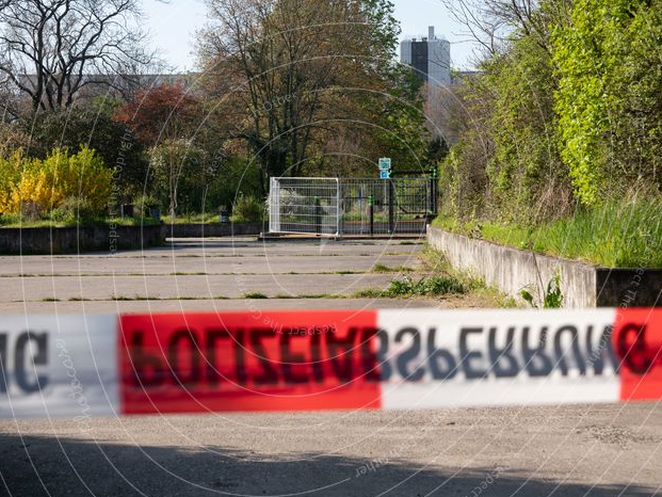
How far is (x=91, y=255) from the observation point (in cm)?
2562

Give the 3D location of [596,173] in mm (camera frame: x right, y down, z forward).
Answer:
(3402, -963, 12184)

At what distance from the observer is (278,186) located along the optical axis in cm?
3644

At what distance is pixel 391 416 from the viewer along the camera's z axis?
6.46 meters

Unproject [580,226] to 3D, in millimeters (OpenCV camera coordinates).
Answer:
(2965, -260, 11299)

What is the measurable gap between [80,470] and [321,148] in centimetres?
4073

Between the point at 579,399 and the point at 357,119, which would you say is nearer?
the point at 579,399

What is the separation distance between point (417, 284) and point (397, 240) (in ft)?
58.9

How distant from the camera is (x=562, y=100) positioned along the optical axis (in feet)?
45.1

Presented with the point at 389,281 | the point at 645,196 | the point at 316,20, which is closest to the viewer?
the point at 645,196

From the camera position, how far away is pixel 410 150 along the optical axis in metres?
42.8

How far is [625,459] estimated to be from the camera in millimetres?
5412

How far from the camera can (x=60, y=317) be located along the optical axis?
5.63m

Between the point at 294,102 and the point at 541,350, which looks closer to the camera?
the point at 541,350

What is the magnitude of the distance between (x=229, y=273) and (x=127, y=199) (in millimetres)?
22052

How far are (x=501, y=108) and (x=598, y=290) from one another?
10.8 m

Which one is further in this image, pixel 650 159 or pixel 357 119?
pixel 357 119

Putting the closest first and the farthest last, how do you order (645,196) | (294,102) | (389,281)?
(645,196) → (389,281) → (294,102)

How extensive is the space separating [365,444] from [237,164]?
3855 cm

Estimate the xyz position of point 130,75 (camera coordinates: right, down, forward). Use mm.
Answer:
(-6400, -5532, 30356)

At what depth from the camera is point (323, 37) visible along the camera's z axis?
34084 millimetres

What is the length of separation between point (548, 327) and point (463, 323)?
2.13ft

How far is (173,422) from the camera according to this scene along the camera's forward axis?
6.28 meters
